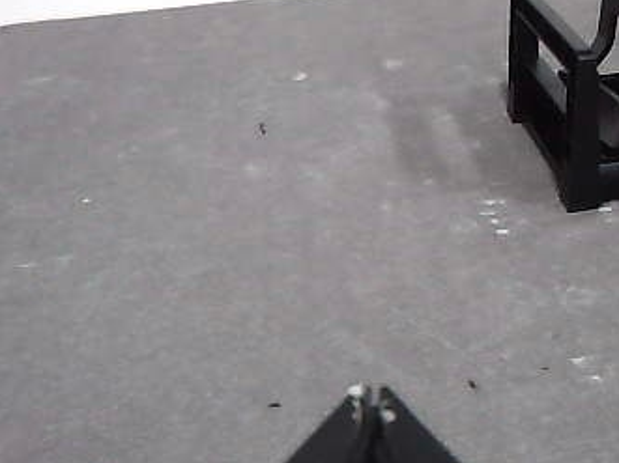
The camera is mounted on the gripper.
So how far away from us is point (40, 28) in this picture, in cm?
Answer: 72.1 cm
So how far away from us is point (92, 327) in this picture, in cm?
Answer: 36.0 cm
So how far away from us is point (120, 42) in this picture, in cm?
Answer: 67.2 cm
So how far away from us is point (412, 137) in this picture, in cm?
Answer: 48.1 cm
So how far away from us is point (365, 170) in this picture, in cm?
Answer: 45.2 cm
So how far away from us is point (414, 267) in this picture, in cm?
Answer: 37.1 cm
